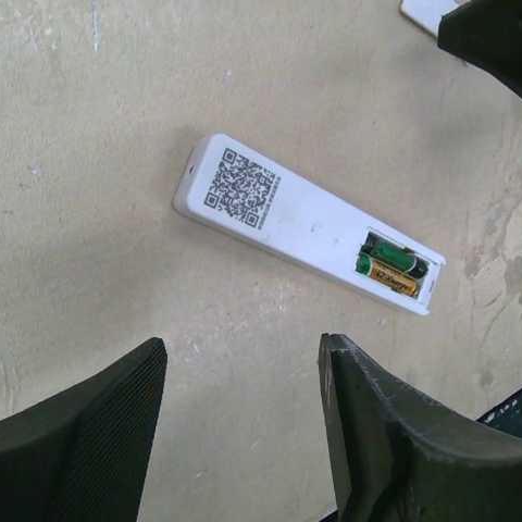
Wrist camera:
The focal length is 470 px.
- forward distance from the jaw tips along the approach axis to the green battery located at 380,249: 81 mm
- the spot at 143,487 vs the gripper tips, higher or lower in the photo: Lower
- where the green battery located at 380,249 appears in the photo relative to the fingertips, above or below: Above
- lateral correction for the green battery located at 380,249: Right
